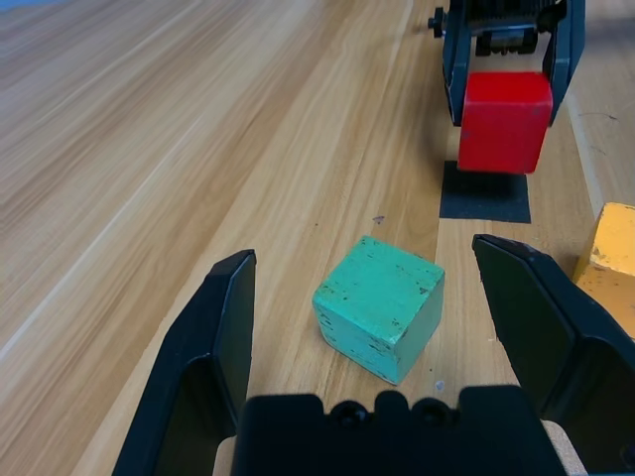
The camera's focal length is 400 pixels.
Query: If a robot asked for the item further right, in the camera's view, chose wrongly, which did it take, the green block @ (378,304) or the yellow block @ (605,272)?
Result: the green block
Query: A person stands across from the camera looking straight at it. To that person, is the yellow block @ (605,272) on the left or right side of the green block @ (378,304)?
Result: left
